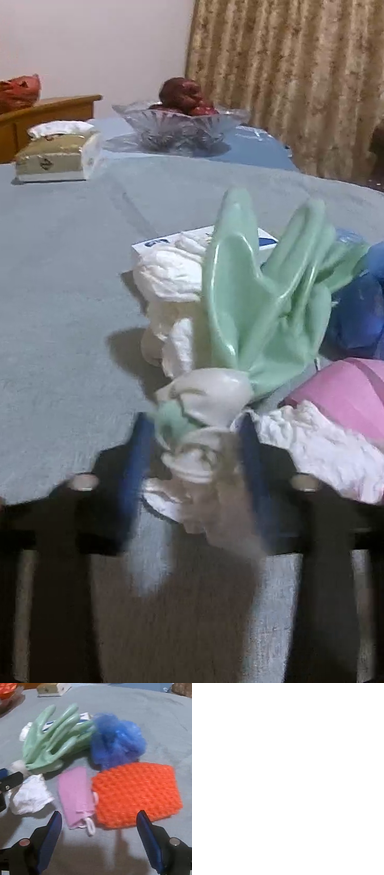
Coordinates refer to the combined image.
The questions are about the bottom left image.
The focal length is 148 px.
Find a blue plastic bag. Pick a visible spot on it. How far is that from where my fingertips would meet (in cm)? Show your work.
Where the fingertips would meet: at (100, 815), depth: about 12.9 cm
Blue plastic bag: at (115, 740), depth: about 19.3 cm
Ahead = object depth - fingertip depth = 19.3 - 12.9 = 6.4 cm
Right of the fingertips: about 2.1 cm
Down from the fingertips: about -8.2 cm
Total distance = sqrt(ahead^2 + right^2 + down^2) = sqrt(6.4^2 + 2.1^2 + (-8.2)^2) = 10.6 cm
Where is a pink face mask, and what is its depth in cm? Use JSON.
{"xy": [76, 797], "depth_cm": 17.7}
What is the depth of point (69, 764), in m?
0.25
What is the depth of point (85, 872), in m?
0.14
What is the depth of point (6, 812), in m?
0.20
